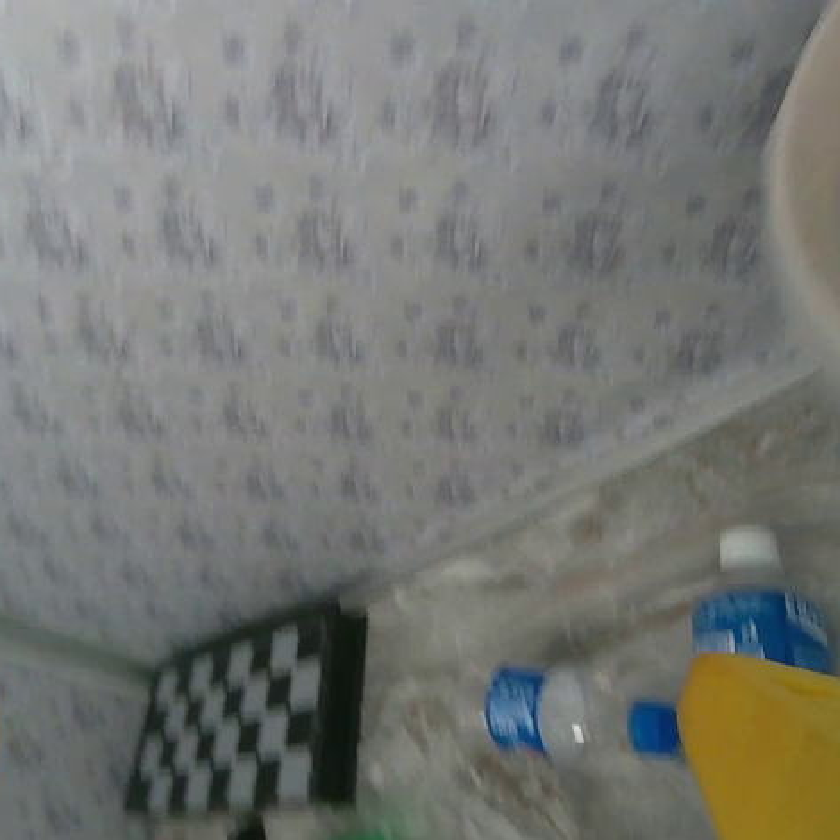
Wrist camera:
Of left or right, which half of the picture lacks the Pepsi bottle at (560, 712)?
left
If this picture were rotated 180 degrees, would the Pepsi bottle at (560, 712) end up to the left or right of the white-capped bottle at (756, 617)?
right
